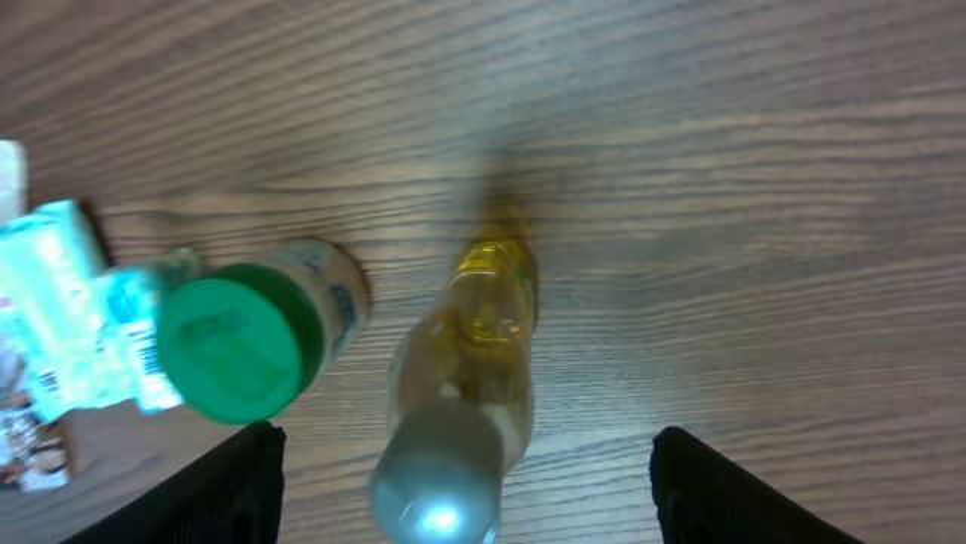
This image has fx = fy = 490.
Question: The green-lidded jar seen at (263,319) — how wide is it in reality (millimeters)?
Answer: 60 mm.

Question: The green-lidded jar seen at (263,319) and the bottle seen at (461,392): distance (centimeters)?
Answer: 10.5 cm.

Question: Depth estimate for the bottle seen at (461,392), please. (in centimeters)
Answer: 13.4 cm.

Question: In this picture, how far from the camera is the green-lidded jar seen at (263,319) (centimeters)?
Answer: 19.7 cm.

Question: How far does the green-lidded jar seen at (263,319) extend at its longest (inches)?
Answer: 3.8 in.

